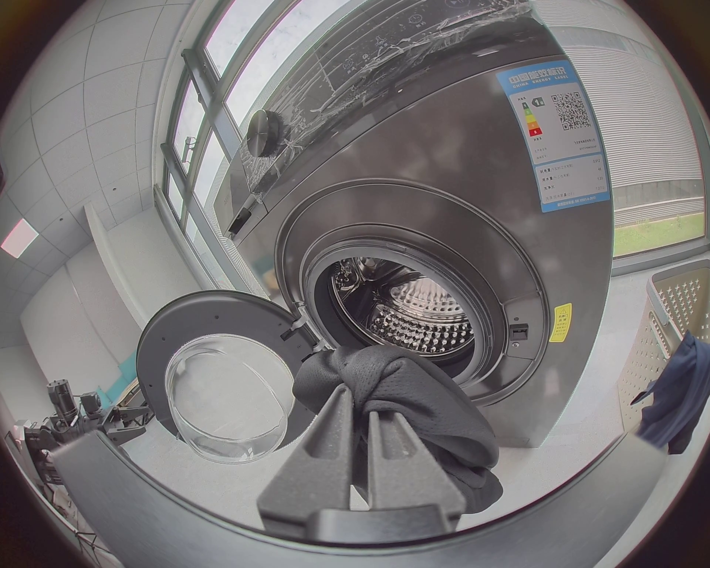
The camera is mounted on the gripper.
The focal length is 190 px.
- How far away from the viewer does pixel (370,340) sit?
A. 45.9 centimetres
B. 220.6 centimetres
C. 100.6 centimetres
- A
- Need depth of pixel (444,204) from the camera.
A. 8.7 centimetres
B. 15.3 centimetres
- B
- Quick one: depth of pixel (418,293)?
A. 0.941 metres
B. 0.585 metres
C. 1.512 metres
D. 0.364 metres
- B
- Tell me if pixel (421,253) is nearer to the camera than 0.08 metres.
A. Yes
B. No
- B
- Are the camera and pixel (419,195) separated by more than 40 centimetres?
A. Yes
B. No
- B
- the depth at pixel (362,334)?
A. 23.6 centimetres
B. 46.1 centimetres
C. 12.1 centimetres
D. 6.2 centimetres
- B
